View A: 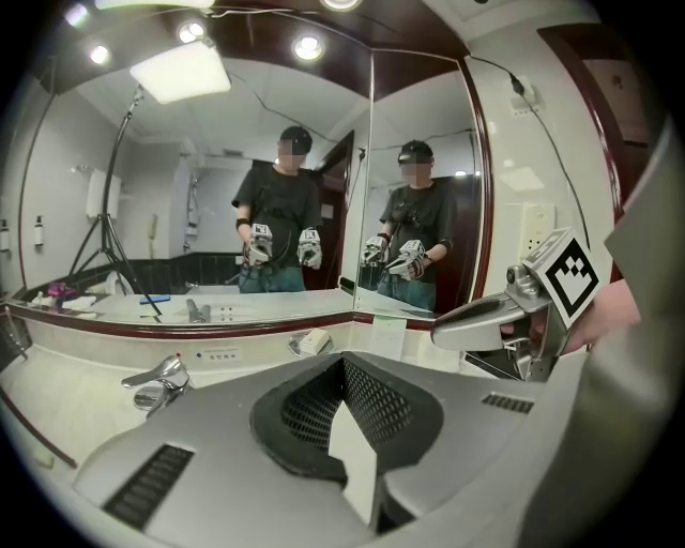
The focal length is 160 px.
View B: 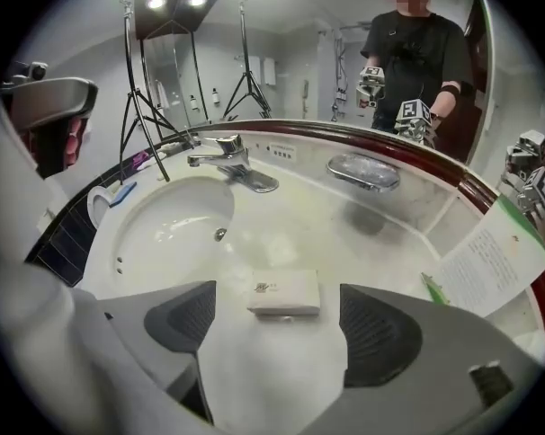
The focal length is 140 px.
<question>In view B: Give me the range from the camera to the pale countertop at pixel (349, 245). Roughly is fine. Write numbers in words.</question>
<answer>One hundred seventy-nine millimetres</answer>
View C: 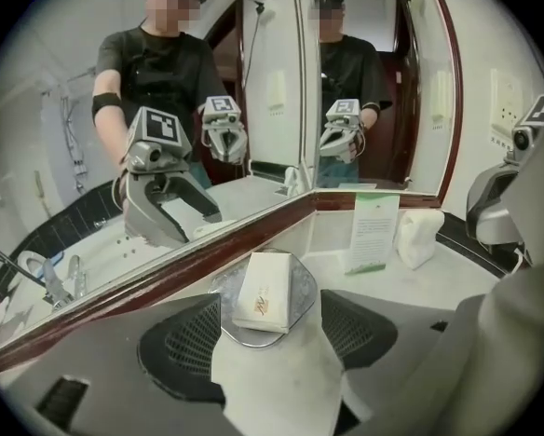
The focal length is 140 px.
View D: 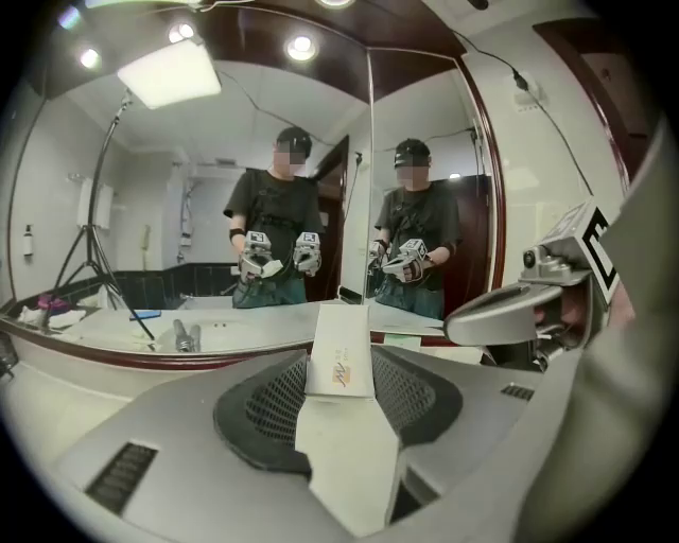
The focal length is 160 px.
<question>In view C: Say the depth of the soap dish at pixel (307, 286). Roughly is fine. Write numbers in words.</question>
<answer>One hundred thirty-three millimetres</answer>
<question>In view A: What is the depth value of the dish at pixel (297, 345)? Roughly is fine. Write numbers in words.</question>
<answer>Three hundred sixty-three millimetres</answer>
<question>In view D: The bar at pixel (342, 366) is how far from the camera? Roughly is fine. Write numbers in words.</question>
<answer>One hundred one millimetres</answer>
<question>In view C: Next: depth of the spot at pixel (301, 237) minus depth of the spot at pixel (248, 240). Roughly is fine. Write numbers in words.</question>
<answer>Eighty-one millimetres</answer>
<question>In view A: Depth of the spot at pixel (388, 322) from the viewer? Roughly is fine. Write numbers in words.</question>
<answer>Four hundred thirty millimetres</answer>
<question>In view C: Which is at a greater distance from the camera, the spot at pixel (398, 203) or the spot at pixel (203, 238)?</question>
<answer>The spot at pixel (398, 203)</answer>
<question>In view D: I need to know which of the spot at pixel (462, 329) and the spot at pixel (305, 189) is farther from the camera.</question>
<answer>The spot at pixel (305, 189)</answer>
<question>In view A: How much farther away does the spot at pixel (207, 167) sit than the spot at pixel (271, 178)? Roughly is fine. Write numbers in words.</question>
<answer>Seven hundred fifty-six millimetres</answer>
